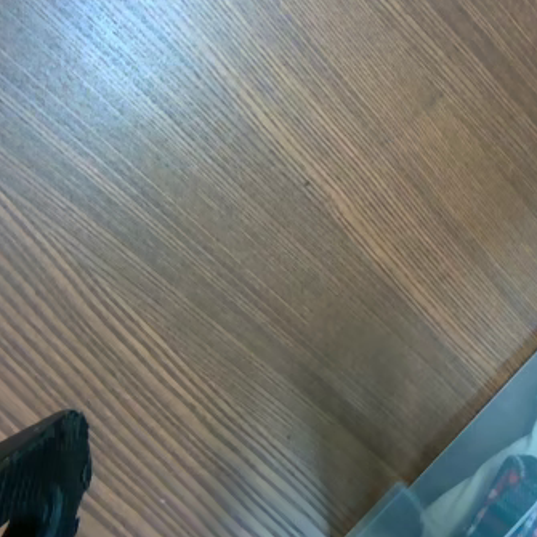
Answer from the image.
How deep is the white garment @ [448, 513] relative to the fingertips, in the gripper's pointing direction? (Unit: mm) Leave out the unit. 140
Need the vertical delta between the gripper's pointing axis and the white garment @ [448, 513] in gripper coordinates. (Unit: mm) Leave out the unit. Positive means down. 206
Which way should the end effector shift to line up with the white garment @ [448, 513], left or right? right
